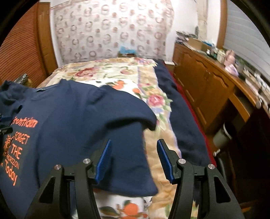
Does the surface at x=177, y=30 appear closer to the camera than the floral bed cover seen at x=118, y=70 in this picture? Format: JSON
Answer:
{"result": false}
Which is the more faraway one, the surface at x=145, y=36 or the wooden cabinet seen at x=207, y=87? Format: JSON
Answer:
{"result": "surface at x=145, y=36"}
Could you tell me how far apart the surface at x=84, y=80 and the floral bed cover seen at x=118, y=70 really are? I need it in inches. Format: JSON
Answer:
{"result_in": 12}
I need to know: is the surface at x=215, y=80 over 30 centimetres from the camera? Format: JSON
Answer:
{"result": true}
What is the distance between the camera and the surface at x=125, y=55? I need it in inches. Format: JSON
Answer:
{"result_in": 61}
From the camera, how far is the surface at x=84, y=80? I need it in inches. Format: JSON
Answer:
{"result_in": 30}
